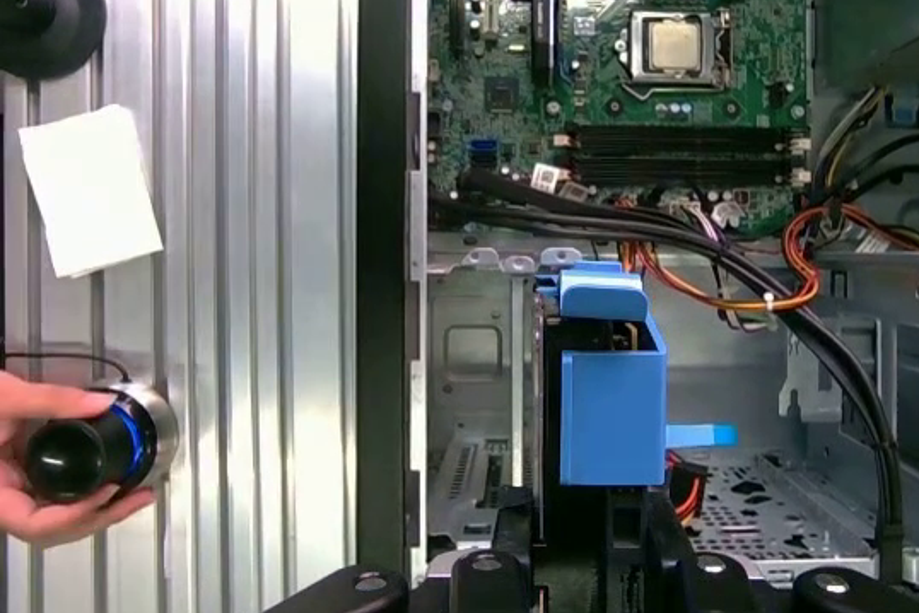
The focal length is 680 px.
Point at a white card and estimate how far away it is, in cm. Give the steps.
Position in the image: (86, 159)
Endpoints: (73, 118), (112, 264)
Span in the image = sqrt((112 - 73)^2 + (264 - 118)^2) = 151 px
Actual span: about 9.6 cm
Depth = focal length * actual span / span in the image = 680 * 9.6 / 151 = 43.2 cm
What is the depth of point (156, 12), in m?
0.43
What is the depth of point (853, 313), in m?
0.38
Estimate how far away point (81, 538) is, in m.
0.40
